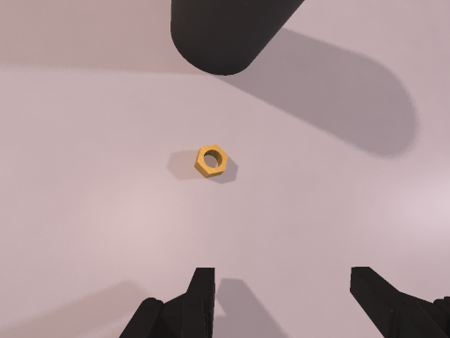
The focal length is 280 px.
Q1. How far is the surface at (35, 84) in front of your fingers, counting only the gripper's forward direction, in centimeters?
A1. The fingertips would draw even with the surface at (35, 84) after a forward move of 3.1 centimeters.

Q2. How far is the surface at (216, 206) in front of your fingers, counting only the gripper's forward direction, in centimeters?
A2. The fingertips would draw even with the surface at (216, 206) after a forward move of 3.2 centimeters.

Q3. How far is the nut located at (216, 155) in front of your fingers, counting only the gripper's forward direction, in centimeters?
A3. The fingertips would draw even with the nut located at (216, 155) after a forward move of 4.2 centimeters.

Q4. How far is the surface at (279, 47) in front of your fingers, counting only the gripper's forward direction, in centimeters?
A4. The fingertips would draw even with the surface at (279, 47) after a forward move of 10.2 centimeters.

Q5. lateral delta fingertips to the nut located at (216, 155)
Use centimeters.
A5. For the fingers to line up with the nut located at (216, 155), the hand should shift 3.1 centimeters left.

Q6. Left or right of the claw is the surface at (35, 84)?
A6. To center on the surface at (35, 84), the arm must translate left.

